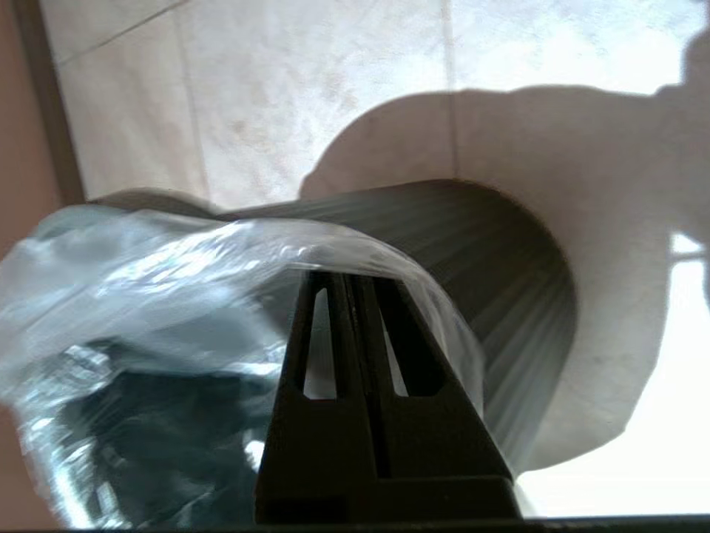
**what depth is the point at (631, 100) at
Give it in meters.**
0.30 meters

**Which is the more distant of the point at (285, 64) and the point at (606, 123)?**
the point at (285, 64)

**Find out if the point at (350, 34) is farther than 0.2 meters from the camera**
yes

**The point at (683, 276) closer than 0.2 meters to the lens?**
no

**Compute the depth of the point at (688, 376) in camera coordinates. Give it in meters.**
0.33 meters

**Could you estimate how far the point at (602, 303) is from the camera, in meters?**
0.35 meters

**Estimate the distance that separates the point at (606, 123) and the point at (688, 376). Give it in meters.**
0.17 meters

